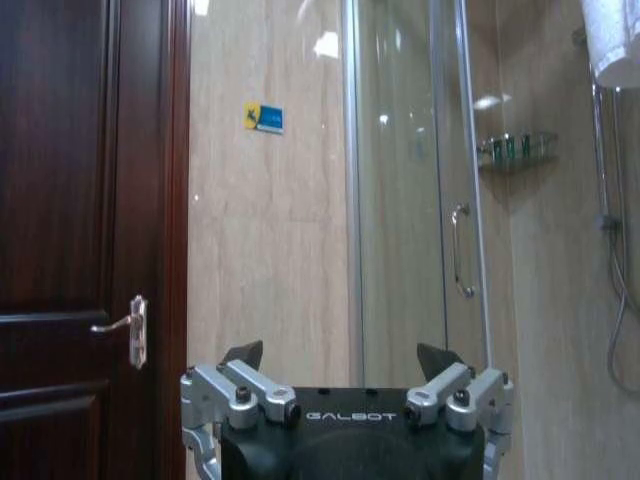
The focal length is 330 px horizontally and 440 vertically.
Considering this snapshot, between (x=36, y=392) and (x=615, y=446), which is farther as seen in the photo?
(x=615, y=446)

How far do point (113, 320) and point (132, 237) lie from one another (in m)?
0.17

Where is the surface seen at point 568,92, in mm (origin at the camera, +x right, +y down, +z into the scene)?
(955, -434, 1268)

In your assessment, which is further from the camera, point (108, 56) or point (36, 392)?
point (108, 56)

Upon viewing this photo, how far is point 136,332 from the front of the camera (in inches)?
34.68

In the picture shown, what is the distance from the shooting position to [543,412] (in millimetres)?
1284

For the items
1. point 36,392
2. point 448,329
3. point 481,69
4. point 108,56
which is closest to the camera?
point 448,329

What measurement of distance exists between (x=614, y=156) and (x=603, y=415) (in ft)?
2.21

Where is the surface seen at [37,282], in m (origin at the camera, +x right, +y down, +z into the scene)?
(-0.720, 0.080, 0.808)

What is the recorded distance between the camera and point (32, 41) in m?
0.84

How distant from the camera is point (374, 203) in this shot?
109.8cm

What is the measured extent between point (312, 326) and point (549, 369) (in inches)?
38.73

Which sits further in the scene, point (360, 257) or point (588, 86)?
point (588, 86)

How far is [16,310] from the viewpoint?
787 mm

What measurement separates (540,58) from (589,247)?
62.7 centimetres

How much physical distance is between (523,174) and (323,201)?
0.95 metres

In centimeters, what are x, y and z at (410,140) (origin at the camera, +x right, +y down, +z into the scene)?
(23.7, -20.8, 90.0)

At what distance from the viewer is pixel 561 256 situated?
1.26 m

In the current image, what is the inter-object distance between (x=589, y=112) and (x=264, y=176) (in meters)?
1.20

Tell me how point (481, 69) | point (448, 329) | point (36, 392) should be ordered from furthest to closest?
1. point (481, 69)
2. point (36, 392)
3. point (448, 329)

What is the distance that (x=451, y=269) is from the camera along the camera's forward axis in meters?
0.73

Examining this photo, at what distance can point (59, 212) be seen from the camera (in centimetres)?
83.9

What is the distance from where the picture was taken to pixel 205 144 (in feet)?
3.03
